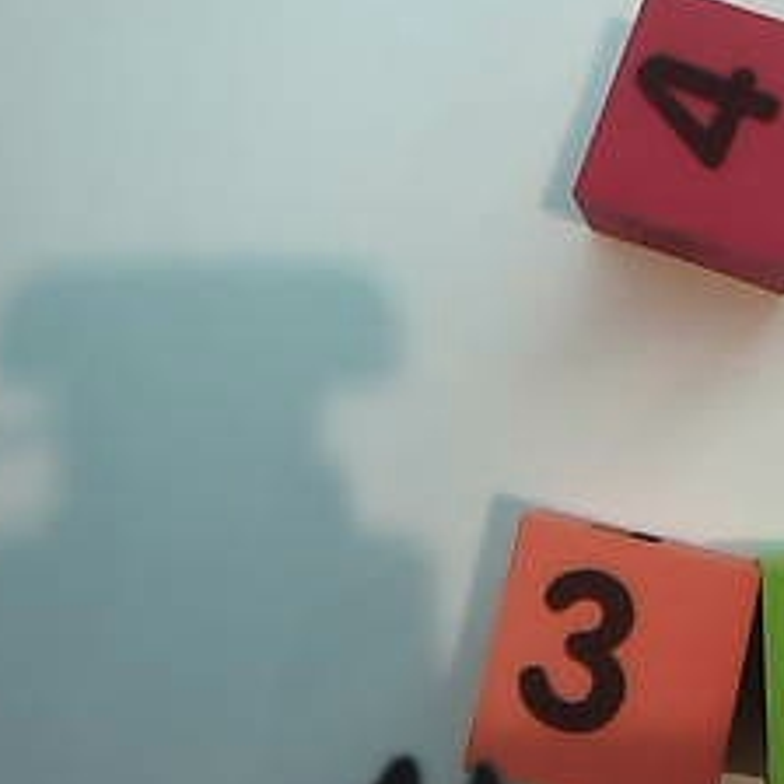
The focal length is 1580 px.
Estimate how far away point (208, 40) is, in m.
0.401
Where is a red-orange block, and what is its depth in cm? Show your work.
Position in the image: (621, 631)
Endpoints: (495, 640), (737, 696)
Span in pixels = √((737 − 495)² + (696 − 640)²) = 248 px
Physical span ≈ 5.0 cm
Depth = focal length × physical span ÷ span in pixels = 1580 × 5.0 ÷ 248 = 31.9 cm
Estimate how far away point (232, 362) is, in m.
0.386
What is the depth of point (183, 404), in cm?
38.5
